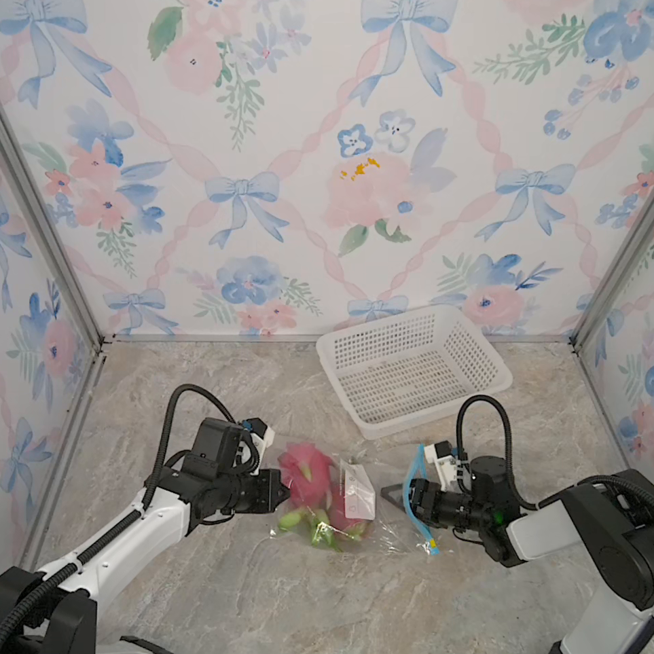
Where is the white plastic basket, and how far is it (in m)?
(403, 373), 1.156 m
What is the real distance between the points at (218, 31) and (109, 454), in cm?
77.2
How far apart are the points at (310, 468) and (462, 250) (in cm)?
57.6
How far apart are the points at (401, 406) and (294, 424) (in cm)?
23.3
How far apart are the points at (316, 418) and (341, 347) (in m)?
0.167
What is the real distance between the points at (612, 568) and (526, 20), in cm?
78.9
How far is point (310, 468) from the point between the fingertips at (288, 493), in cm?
5.9
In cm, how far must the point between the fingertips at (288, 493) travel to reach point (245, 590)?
18.0
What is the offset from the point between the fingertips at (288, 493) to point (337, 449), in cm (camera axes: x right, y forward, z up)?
9.1, 18.1, 5.4
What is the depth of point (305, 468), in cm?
87.7
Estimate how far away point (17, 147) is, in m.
0.892
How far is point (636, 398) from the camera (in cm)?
106.5
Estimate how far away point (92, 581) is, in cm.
45.9
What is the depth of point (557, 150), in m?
0.910
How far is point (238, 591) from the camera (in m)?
0.856
